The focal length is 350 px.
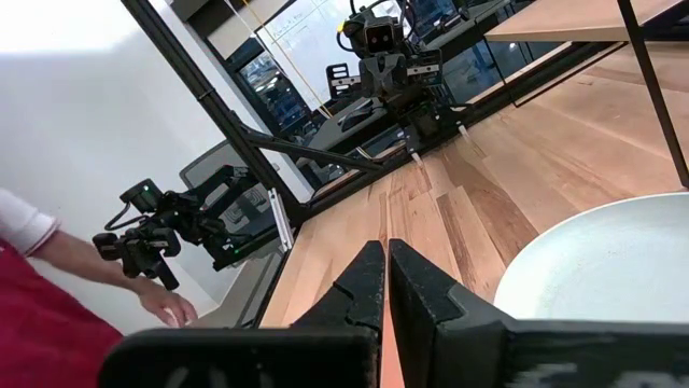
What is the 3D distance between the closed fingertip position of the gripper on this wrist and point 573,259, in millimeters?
254

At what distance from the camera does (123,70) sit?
242.8cm

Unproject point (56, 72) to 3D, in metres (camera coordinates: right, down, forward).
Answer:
(-1.902, -0.789, 2.234)

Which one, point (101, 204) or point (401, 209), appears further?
point (101, 204)

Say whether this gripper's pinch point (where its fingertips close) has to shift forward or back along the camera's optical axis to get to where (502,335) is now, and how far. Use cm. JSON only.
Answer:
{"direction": "back", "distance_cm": 7.0}

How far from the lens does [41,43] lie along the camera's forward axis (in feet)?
7.16

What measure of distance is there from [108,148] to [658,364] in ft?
9.53

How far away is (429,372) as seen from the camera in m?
0.07

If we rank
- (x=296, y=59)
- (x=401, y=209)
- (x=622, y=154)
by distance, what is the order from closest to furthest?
1. (x=622, y=154)
2. (x=401, y=209)
3. (x=296, y=59)

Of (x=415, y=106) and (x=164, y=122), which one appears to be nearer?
(x=415, y=106)

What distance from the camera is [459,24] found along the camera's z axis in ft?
3.28

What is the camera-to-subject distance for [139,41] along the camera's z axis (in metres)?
2.46

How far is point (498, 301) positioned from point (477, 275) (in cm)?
7.7

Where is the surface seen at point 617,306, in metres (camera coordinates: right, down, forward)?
(0.188, 0.079, 0.245)

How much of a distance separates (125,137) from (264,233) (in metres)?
2.10

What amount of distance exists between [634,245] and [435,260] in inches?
7.63

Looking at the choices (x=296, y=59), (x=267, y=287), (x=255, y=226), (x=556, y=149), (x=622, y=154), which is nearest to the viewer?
(x=622, y=154)

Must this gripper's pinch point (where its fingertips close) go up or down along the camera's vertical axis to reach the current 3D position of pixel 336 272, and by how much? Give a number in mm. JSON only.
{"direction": "down", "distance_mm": 98}

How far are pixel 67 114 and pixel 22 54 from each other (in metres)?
0.40

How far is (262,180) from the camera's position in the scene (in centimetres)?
79.9

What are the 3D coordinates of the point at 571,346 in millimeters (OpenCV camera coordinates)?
(23, 16, 36)

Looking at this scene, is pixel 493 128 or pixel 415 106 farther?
pixel 415 106

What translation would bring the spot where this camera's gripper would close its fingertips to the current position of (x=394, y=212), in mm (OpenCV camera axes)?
(63, 11, 485)

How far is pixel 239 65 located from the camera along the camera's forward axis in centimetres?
356.1

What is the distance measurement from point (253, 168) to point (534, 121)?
22.24 inches

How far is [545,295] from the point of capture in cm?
28.2

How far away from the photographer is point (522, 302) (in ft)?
0.92
